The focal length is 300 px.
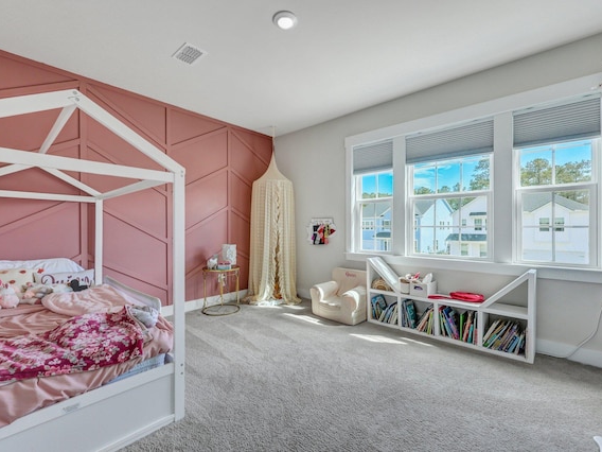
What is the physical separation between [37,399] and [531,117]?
3.92 metres

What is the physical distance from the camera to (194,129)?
390 centimetres

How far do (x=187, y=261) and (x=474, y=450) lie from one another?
134 inches

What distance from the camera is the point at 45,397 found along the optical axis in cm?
128

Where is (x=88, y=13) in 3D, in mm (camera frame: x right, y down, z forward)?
(-1519, -1518, 2084)

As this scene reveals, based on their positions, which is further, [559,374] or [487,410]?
[559,374]

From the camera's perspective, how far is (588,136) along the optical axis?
2447 millimetres

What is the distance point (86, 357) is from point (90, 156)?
2.41 m

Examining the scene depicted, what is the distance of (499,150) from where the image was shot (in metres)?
2.87

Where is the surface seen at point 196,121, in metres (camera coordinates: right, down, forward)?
(-1.40, -1.39, 3.93)

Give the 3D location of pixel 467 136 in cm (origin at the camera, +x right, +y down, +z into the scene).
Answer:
(171, -92, 308)

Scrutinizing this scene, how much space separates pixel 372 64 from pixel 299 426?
2.94 metres

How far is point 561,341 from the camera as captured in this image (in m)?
2.55

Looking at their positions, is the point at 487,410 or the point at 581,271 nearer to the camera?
the point at 487,410

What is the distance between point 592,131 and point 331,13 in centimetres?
229

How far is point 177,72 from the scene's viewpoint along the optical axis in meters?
2.89

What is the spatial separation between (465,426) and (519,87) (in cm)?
281

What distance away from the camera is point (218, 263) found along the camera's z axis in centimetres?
400

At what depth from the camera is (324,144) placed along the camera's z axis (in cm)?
429

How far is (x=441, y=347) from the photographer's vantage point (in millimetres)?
2774

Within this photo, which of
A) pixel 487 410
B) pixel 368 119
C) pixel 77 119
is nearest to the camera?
pixel 487 410

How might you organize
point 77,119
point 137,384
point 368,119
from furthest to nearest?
point 368,119
point 77,119
point 137,384

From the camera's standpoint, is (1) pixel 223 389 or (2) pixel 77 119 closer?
(1) pixel 223 389
